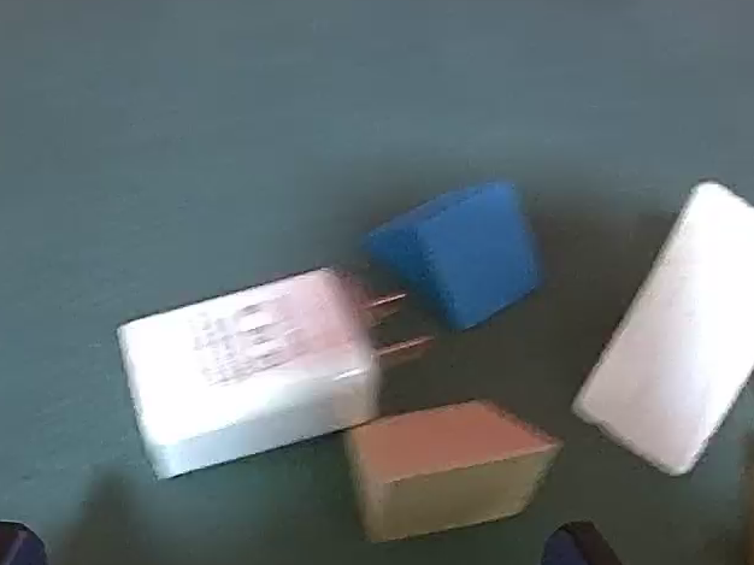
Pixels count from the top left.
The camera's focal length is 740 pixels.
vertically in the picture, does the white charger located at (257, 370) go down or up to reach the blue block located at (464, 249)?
up
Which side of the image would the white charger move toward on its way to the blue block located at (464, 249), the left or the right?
right
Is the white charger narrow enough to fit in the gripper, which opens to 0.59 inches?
no
